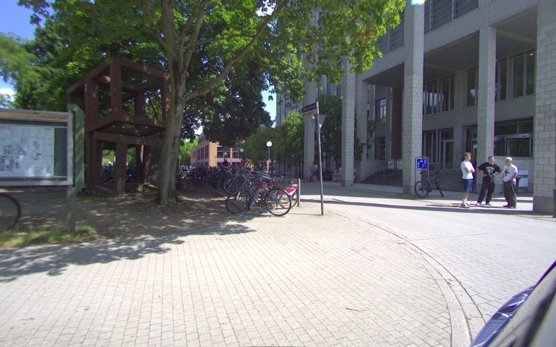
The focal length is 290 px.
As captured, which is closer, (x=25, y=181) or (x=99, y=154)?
(x=25, y=181)

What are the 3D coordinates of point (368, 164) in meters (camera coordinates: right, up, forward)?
(8.52, 0.51, 26.05)

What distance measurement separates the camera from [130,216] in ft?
22.0

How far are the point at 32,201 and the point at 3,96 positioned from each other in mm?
25169

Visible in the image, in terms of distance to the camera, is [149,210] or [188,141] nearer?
[149,210]

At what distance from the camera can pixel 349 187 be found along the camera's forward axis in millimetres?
17832

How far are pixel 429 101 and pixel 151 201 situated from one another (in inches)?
1022

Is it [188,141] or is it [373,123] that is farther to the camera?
[373,123]

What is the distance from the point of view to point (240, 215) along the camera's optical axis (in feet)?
24.1

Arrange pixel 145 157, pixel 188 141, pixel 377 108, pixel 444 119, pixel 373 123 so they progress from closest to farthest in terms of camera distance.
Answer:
pixel 145 157 < pixel 188 141 < pixel 444 119 < pixel 373 123 < pixel 377 108

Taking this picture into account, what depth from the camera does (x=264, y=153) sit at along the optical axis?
44.6 meters

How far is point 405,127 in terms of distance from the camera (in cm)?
1414

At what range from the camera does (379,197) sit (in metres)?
12.3

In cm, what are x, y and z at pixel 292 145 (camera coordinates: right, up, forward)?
(207, 268, 3182)

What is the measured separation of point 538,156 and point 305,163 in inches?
634

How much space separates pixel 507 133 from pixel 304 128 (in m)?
14.8

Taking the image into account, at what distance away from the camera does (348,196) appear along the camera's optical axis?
1237 cm

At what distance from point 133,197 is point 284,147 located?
76.1ft

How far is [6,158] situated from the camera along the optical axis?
15.8 ft

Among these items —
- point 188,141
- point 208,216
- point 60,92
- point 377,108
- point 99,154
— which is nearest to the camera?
point 208,216

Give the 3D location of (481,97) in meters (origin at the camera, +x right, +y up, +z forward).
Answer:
(11.53, 3.92, 16.02)

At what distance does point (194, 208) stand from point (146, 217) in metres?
1.32

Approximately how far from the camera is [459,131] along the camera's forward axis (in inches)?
903
